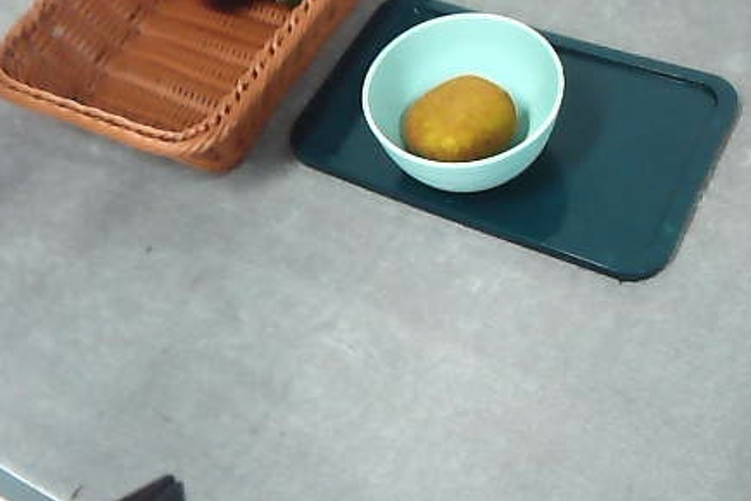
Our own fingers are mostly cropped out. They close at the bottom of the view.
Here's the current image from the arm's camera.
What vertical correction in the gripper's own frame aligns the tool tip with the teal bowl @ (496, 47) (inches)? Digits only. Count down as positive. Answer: -2.0
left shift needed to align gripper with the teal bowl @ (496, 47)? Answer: nope
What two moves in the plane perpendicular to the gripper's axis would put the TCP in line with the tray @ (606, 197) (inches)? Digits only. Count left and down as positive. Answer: -3.3, 1.4
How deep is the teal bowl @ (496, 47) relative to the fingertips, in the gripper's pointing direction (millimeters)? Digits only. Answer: 417
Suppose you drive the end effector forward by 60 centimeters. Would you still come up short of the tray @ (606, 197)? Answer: nope
